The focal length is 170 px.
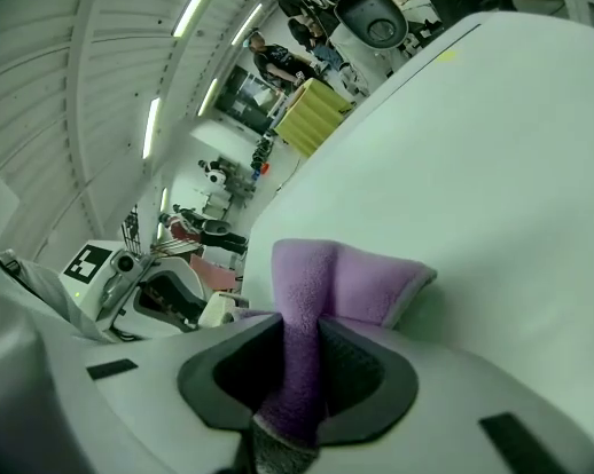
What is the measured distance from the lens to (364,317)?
0.322 feet

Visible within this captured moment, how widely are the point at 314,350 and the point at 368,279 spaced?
54 millimetres

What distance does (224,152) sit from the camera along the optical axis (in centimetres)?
449.0

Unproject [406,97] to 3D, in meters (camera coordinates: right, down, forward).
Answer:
(0.131, -0.166, 0.149)

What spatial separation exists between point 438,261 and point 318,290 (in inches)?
3.09

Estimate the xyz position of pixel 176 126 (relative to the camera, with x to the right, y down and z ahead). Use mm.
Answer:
(-3429, -3073, 3762)

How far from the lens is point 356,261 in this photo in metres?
0.108

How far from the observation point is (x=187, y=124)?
394.3cm

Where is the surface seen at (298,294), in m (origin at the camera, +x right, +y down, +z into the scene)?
(0.001, 0.035, 0.102)

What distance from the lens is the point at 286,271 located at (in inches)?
4.32

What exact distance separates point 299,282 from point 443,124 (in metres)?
0.179

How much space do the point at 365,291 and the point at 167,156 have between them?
6.083 metres

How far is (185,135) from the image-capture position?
392.1cm

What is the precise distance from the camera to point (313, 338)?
0.311ft

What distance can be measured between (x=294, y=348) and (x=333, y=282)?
0.047 metres

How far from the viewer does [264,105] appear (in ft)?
9.565

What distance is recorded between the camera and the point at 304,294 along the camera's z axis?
101 millimetres
